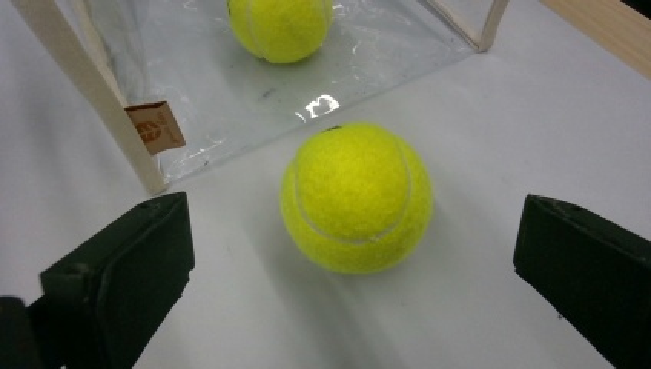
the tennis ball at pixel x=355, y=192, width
~6.0 cm

